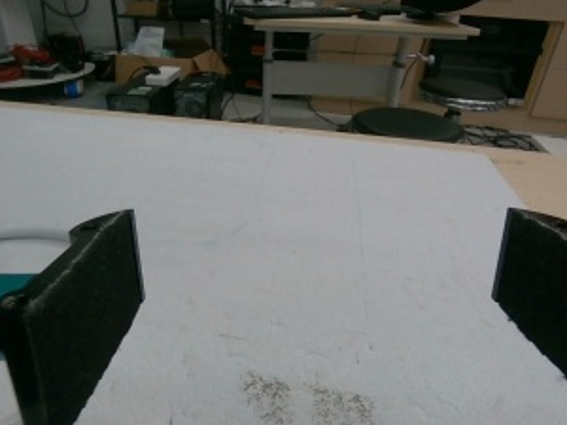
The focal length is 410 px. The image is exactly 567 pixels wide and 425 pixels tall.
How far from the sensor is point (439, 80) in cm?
167.2

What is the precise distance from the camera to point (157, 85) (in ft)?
5.346

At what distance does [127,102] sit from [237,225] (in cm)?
144.3

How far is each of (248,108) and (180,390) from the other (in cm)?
248.9

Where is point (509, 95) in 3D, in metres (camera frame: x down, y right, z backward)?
(-0.717, 1.378, -2.530)

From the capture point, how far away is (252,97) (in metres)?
2.754

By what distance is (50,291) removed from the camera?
2.45 inches

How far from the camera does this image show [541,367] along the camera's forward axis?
0.176m

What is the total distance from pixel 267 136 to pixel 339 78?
5.321 feet

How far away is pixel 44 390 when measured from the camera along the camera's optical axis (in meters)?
0.061

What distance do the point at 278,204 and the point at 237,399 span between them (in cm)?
15.0

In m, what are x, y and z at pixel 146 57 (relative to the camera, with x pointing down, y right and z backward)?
(-0.928, -0.821, -2.431)

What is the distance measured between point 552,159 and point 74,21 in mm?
3374

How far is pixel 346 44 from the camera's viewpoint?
239.4 cm

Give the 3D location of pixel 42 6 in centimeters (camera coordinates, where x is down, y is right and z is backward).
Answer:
(-146.9, -171.7, -286.3)

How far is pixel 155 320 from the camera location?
0.609 ft

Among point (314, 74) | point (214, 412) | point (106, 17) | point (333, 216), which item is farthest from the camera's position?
point (106, 17)

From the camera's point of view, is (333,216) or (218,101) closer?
(333,216)

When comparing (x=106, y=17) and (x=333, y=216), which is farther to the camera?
(x=106, y=17)

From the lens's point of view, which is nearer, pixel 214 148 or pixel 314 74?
pixel 214 148

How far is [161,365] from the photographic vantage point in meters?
0.165

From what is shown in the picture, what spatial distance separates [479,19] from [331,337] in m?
2.747

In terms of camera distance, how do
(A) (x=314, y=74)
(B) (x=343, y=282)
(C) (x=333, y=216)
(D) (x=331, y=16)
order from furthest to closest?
(A) (x=314, y=74), (D) (x=331, y=16), (C) (x=333, y=216), (B) (x=343, y=282)
